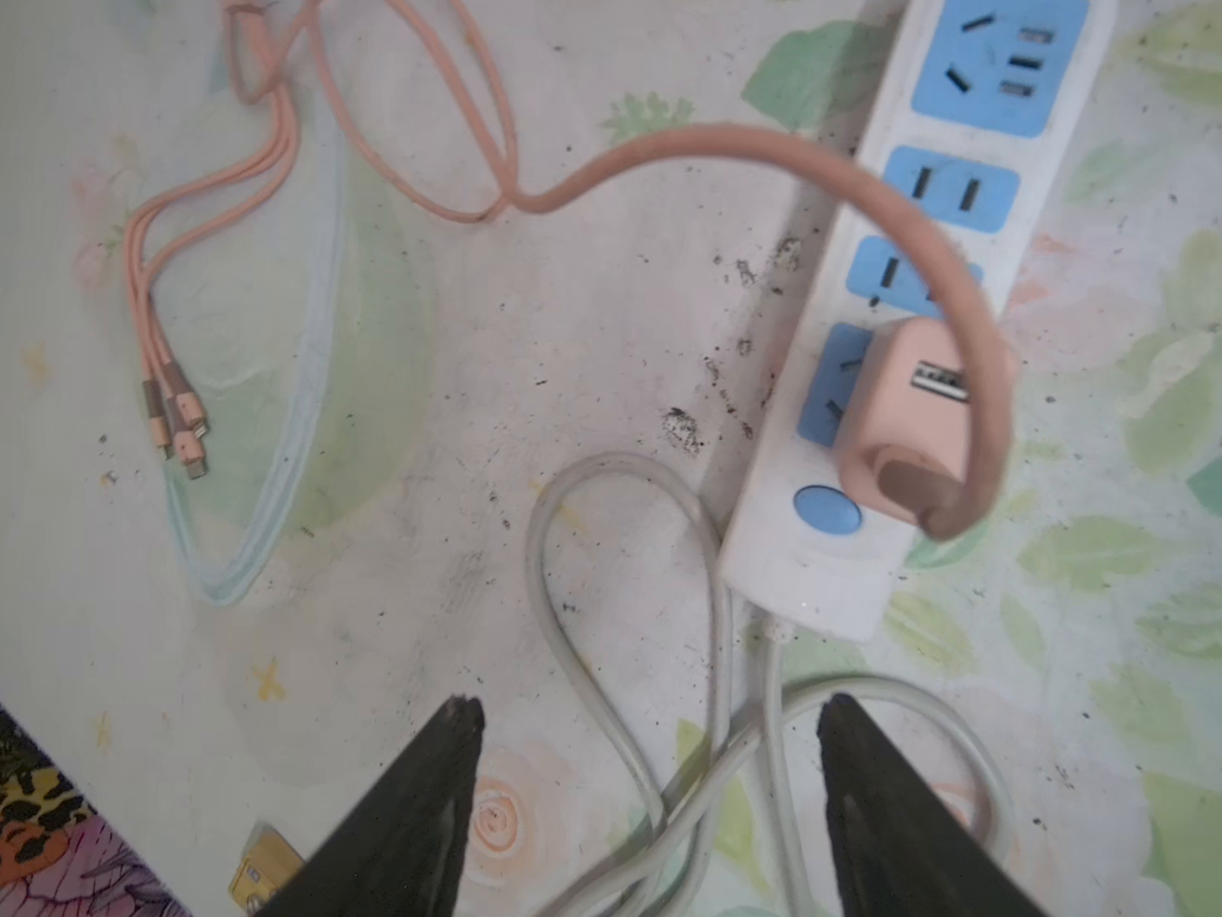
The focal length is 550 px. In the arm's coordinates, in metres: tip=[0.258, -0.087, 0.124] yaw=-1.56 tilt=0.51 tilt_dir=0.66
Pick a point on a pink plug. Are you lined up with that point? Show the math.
Pink plug: at (895, 421)
Going straight down, the gripper lands at: (732, 571)
Error right in the image ≈ 0.043 m
Error up in the image ≈ 0.049 m
Image right, in the arm's axes = (cos(yaw), sin(yaw)) = (cos(-1.56), sin(-1.56)) = (0.011, -1.000)
Image up, in the arm's axes = (-sin(yaw), cos(yaw)) = (1.000, 0.011)
Move = error right · image right + error up · image up = 0.043 · (0.011, -1.000) + 0.049 · (1.000, 0.011) = (0.049, -0.042) m
Goal = tip + move = (0.258, -0.087) + (0.049, -0.042) = (0.307, -0.129) m
Length of the move = √(0.049² + (-0.042)²) = 0.065 m
Lined up (within 0.02 m)? 0.065 ≥ 0.02, so no
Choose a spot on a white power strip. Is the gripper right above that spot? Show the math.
White power strip: at (811, 557)
Going straight down, the gripper lands at: (732, 571)
Error right in the image ≈ 0.024 m
Error up in the image ≈ 0.006 m
Image right, in the arm's axes = (cos(yaw), sin(yaw)) = (cos(-1.56), sin(-1.56)) = (0.011, -1.000)
Image up, in the arm's axes = (-sin(yaw), cos(yaw)) = (1.000, 0.011)
Move = error right · image right + error up · image up = 0.024 · (0.011, -1.000) + 0.006 · (1.000, 0.011) = (0.006, -0.024) m
Goal = tip + move = (0.258, -0.087) + (0.006, -0.024) = (0.264, -0.111) m
Length of the move = √(0.006² + (-0.024)²) = 0.025 m
Lined up (within 0.02 m)? 0.025 ≥ 0.02, so no
